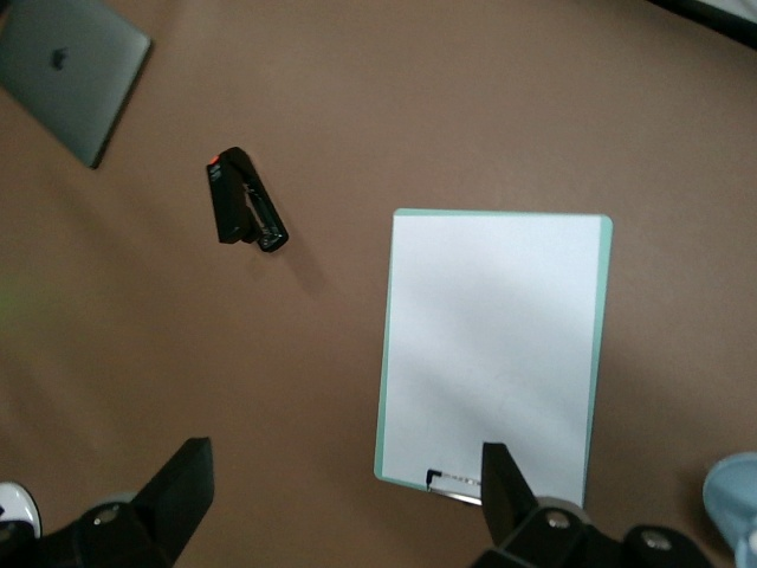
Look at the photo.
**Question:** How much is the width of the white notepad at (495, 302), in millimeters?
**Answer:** about 220mm

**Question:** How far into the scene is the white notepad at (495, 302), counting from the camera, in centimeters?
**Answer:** about 47.5cm

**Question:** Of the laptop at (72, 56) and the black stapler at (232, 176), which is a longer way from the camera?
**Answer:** the laptop

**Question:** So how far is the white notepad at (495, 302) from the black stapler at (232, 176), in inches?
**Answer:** about 12.9in

